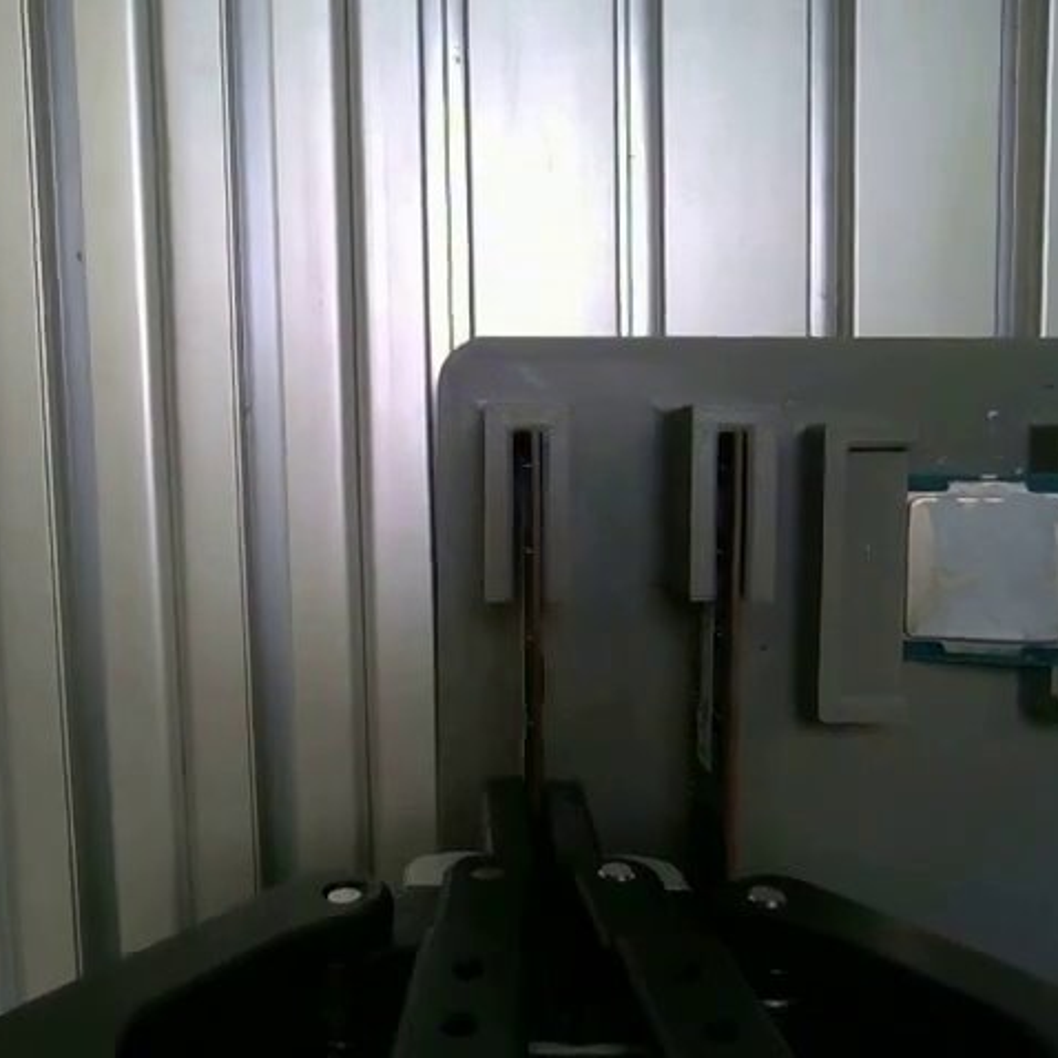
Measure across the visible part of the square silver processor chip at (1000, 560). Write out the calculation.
Actual size: about 3.5 cm
Edge pixels: (998, 661), (1003, 482)
Size in the image = sqrt((1003 - 998)^2 + (661 - 482)^2) = 179 px
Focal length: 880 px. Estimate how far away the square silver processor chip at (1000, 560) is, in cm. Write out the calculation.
Depth = focal length * actual size / size in the image = 880 * 3.5 / 179 = 17.2 cm
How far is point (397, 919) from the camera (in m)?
0.11
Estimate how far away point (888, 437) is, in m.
0.16
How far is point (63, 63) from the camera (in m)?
0.18
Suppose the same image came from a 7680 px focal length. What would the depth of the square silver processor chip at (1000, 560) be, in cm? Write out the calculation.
Depth = focal length * actual size / size in the image = 7680 * 3.5 / 179 = 150.2 cm
